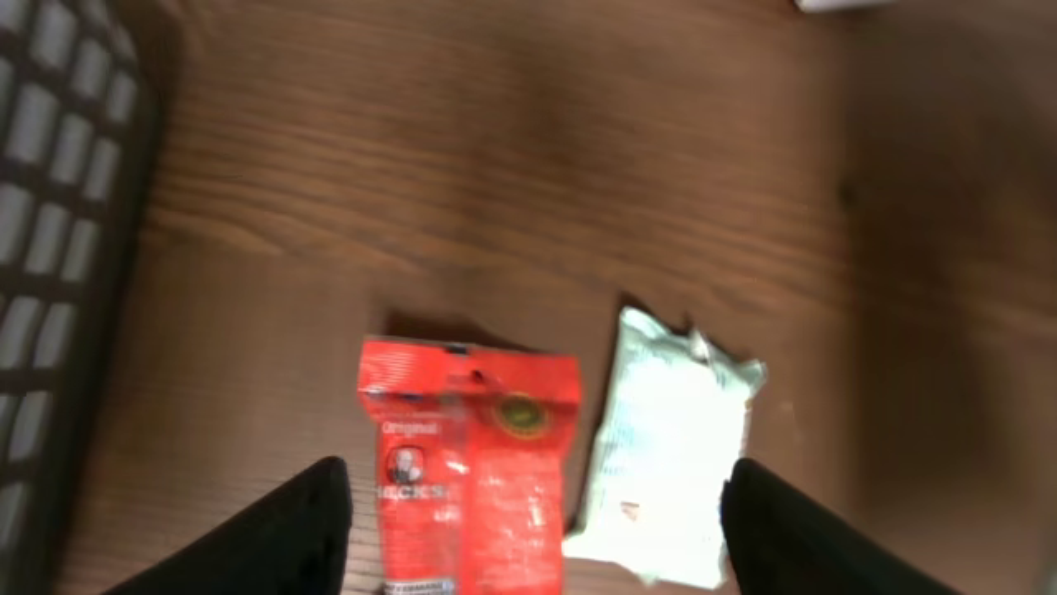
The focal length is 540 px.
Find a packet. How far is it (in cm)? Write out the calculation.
Pixel: (471, 405)
Opposite edges: (377, 464), (562, 481)
Size in pixels = √((562 - 377)² + (481 - 464)²) = 186 px
True size ≈ 8.7 cm
Depth = focal length · true size / size in pixels = 540 · 8.7 / 186 = 25.3 cm
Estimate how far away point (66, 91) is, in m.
0.20
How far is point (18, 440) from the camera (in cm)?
20.9
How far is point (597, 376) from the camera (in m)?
0.30
